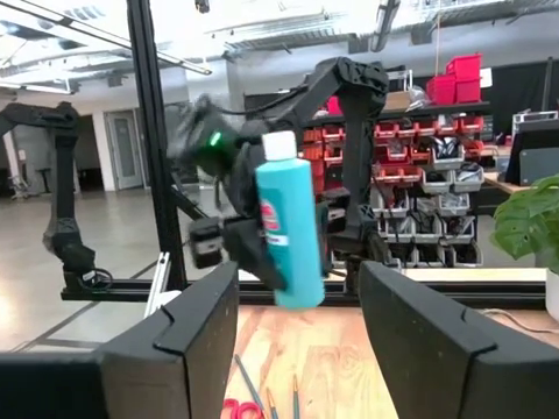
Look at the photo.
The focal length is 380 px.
Question: Depth estimate for the spot at (91, 71), please. Measure in feet. A rough figure will do.
Answer: Around 17 ft.

Question: Between the spot at (479, 78) and the spot at (394, 345), which is nearer the lens?
Answer: The spot at (394, 345).

Question: Camera-wise, the spot at (446, 118) or the spot at (56, 63), which is closer?
Answer: The spot at (446, 118).

Question: Along the viewing direction, how far away is the spot at (517, 156) in feet? A rough figure will do.
Answer: Around 7 ft.

